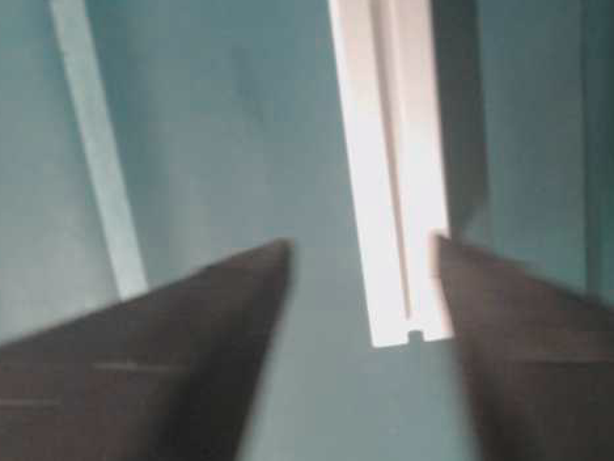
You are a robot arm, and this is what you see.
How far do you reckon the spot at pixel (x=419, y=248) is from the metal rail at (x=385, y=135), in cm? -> approx. 4.1 cm
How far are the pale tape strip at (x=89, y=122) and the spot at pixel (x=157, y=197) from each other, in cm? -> approx. 3.7 cm
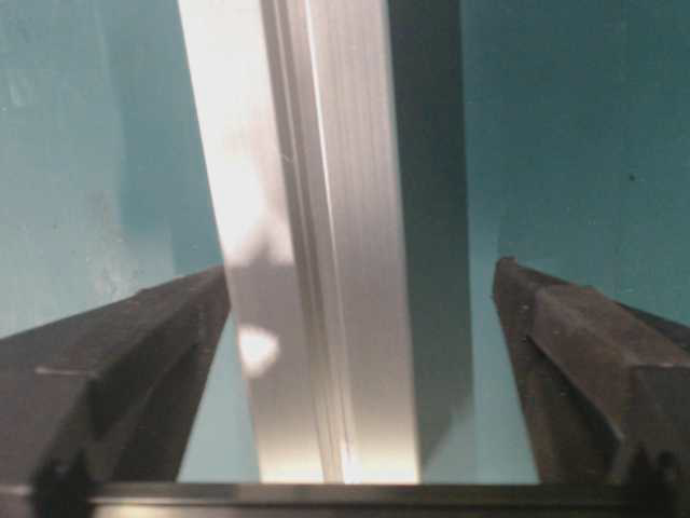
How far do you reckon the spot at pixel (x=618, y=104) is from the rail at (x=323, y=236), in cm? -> approx. 8.2 cm
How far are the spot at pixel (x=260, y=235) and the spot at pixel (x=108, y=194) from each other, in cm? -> approx. 6.1 cm
